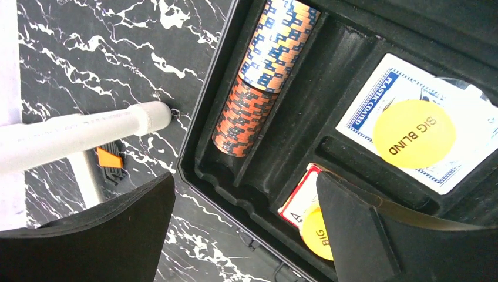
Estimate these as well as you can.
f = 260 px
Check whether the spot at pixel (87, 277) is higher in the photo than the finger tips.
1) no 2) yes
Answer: 1) no
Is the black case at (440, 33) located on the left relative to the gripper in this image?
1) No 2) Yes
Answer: 1) No
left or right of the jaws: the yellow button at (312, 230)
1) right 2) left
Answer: 1) right
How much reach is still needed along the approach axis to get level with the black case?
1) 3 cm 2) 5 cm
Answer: 2) 5 cm
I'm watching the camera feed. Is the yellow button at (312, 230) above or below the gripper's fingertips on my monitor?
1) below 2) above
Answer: 1) below
